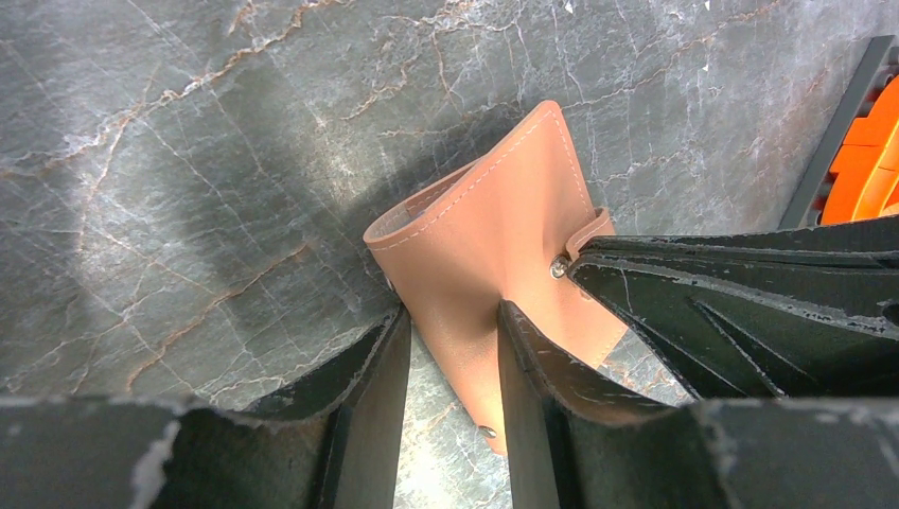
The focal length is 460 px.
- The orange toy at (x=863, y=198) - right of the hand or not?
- Yep
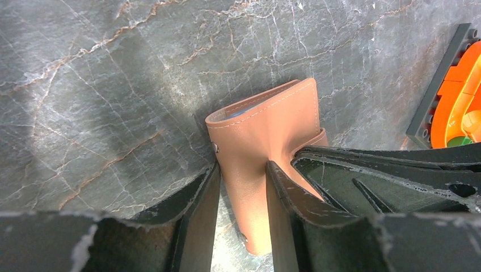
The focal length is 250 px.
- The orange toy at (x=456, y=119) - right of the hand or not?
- Yep
